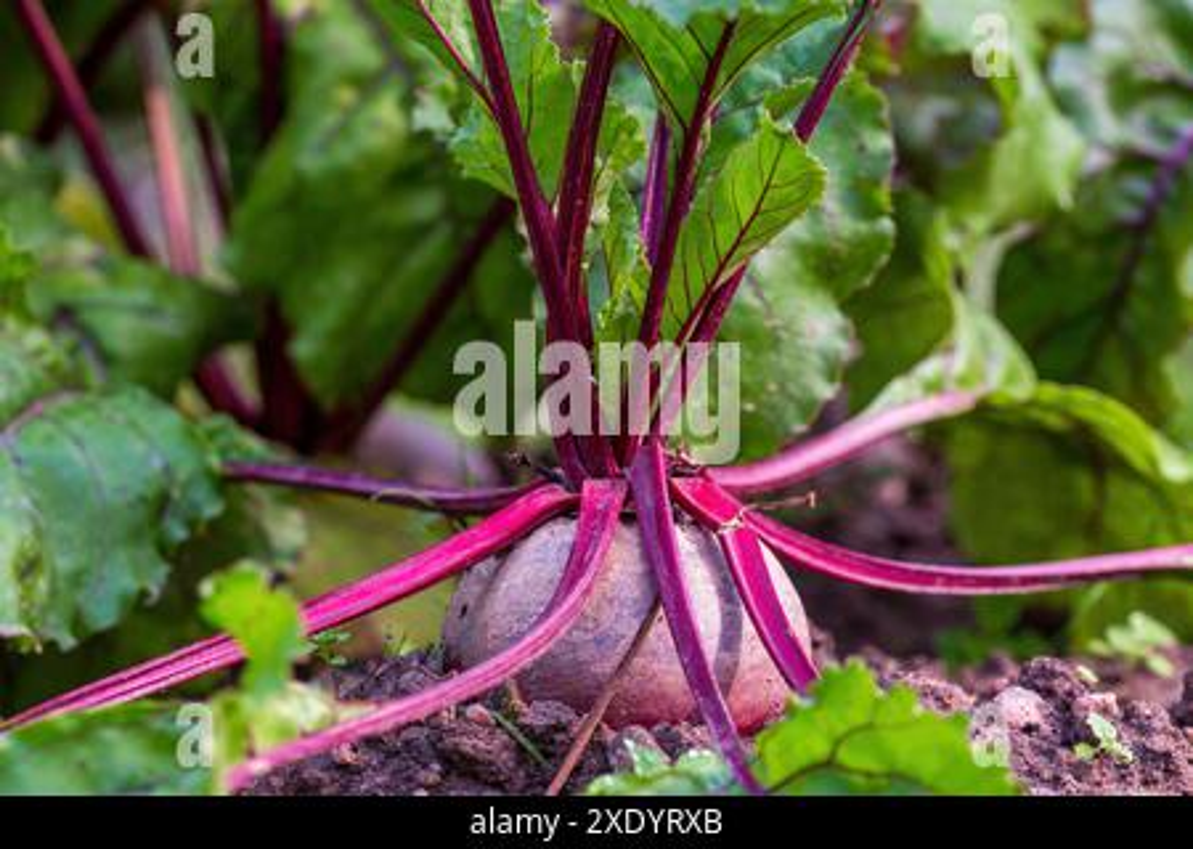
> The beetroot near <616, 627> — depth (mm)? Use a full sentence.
Measured from the camera, the beetroot near <616, 627> is 592 mm away.
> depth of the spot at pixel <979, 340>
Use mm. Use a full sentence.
Measured from the camera, the spot at pixel <979, 340> is 803 mm away.
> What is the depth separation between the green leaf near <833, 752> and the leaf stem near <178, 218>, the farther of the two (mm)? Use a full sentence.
From the camera, the leaf stem near <178, 218> is more distant than the green leaf near <833, 752> by 463 mm.
